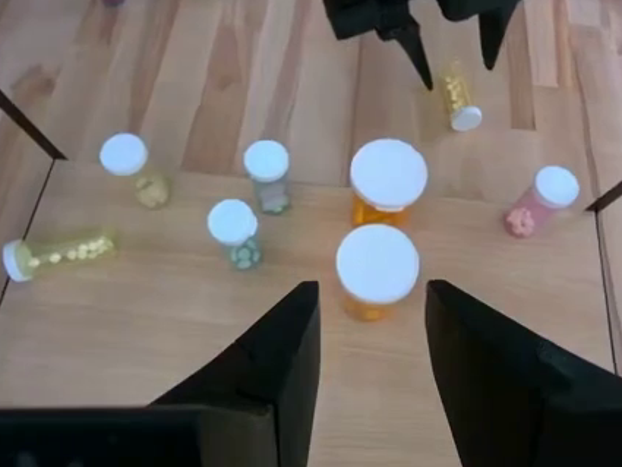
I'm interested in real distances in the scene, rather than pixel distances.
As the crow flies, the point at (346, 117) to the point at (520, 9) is twenty-three centimetres.
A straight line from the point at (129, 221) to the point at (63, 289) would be six centimetres long.
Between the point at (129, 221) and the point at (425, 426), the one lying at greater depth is the point at (129, 221).
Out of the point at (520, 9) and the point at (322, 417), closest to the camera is the point at (322, 417).
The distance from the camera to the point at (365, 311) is thirty-one centimetres.
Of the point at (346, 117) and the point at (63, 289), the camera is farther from the point at (346, 117).
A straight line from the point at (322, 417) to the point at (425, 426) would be six centimetres long.
